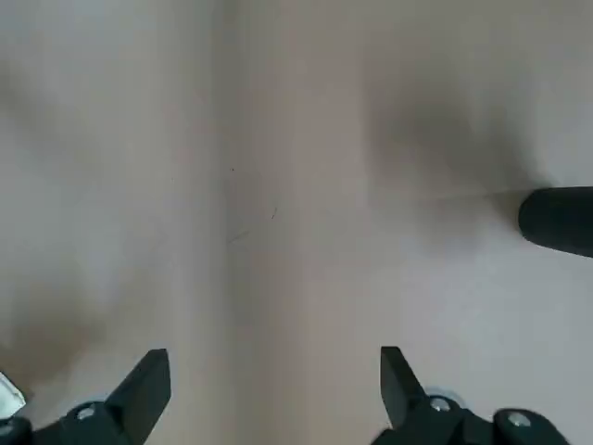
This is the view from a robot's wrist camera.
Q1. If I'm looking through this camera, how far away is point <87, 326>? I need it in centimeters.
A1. Approx. 61.7 cm.

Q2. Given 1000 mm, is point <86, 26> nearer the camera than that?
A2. Yes.

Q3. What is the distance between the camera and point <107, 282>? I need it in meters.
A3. Approx. 0.610 m.

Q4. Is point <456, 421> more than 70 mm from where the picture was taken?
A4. Yes.

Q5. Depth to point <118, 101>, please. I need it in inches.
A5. Approx. 23.0 in.

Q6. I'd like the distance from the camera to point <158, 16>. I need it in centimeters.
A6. Approx. 57.1 cm.

